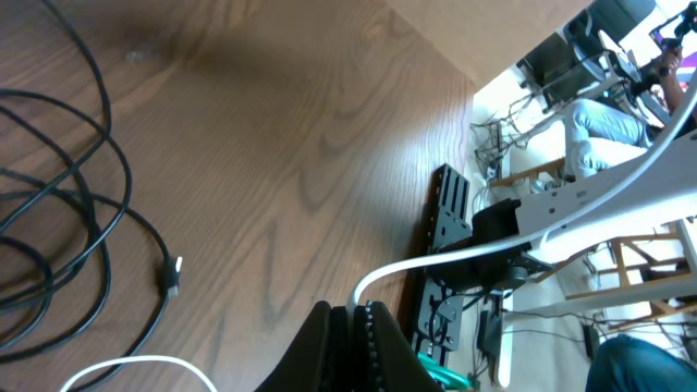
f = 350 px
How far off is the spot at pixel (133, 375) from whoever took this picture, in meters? Somewhere near 0.275 meters.
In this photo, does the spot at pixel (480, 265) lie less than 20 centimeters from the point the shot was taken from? No
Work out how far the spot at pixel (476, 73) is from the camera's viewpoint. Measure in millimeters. The camera is 848 millimeters from the spot at pixel (476, 73).
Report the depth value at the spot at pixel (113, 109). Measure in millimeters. About 353 millimeters from the camera.
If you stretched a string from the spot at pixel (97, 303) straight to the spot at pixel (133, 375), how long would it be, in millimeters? Roughly 64 millimeters in a straight line.
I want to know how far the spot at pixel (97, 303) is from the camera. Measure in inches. It's 11.1 inches away.
